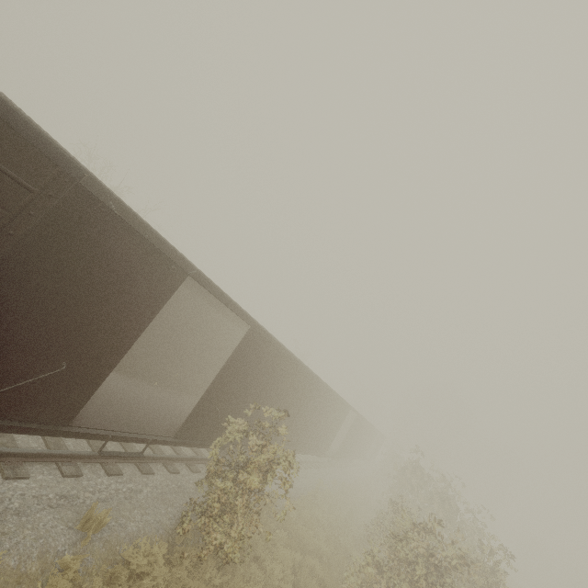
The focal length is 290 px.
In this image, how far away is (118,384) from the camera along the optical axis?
841 centimetres

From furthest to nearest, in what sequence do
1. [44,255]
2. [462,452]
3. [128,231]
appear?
[462,452] → [128,231] → [44,255]

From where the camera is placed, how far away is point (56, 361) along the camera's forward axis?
15.1 feet

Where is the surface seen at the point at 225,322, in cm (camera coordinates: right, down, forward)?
(-286, 121, 1229)

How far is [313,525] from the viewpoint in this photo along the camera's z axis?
11688 millimetres

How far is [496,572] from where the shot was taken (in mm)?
11094

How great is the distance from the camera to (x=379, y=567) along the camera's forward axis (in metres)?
8.72

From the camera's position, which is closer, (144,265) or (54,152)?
(54,152)

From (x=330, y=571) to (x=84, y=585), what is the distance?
7524mm

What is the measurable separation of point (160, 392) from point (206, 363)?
2457mm

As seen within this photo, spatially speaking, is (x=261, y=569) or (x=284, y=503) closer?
(x=261, y=569)

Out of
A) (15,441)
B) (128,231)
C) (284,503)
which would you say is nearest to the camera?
(128,231)

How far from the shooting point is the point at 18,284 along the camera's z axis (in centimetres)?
390

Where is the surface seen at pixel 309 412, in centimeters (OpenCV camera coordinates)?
(74, 580, 1434)

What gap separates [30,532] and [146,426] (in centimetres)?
254

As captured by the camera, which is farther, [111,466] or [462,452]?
[462,452]

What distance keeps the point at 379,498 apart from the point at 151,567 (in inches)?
1069

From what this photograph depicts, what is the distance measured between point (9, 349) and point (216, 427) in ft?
19.0

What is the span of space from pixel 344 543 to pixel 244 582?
6080 millimetres

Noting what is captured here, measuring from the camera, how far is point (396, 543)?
26.9 ft

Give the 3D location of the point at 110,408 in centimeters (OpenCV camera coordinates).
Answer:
(-423, 264, 678)

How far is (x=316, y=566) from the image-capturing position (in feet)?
29.7
